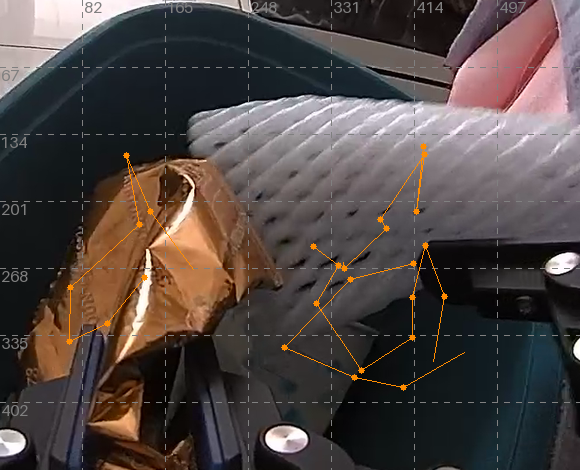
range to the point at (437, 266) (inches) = 5
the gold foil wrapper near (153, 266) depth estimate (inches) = 4
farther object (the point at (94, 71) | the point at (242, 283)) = point at (94, 71)
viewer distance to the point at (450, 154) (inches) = 5
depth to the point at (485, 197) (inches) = 5
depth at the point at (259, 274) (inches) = 5
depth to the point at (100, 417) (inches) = 3
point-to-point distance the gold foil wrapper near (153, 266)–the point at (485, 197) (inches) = 3
